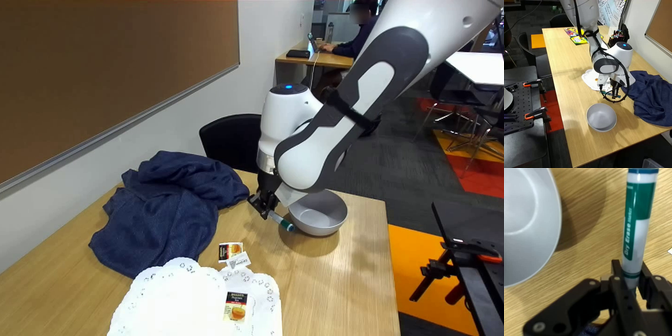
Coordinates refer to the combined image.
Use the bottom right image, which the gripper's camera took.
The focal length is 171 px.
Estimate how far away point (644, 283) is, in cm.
13.9
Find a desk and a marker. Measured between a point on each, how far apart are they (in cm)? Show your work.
Desk: at (585, 265), depth ≈ 25.7 cm
Marker: at (636, 226), depth ≈ 11.4 cm
Gap in the image plane ≈ 5.7 cm
Depth gap = 25.7 - 11.4 = 14.3 cm
Total distance = √(gap in the image plane² + depth gap²) = √(5.7² + 14.3²) = 15.4 cm
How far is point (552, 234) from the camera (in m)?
0.179
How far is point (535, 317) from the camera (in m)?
0.087
